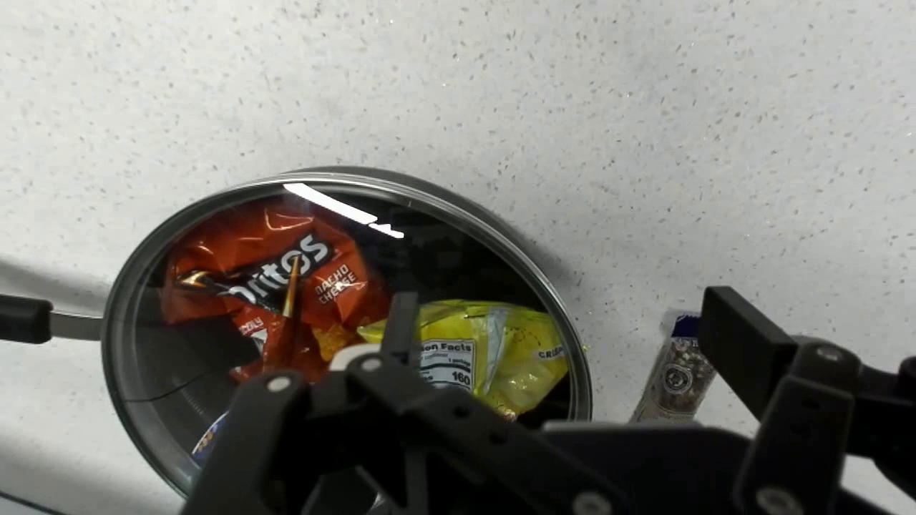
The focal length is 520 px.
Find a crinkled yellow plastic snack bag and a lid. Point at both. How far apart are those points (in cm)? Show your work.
Crinkled yellow plastic snack bag: pixel (491, 352), depth ≈ 27.3 cm
Lid: pixel (259, 281), depth ≈ 29.2 cm
Offset in the image plane ≈ 13.3 cm
Depth offset = 29.2 - 27.3 = 1.9 cm
Straight-line distance = √(offset in the image plane² + depth offset²) = √(13.3² + 1.9²) = 13.4 cm
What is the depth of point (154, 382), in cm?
33.5
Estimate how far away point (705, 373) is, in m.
0.329
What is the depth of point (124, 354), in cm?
30.8
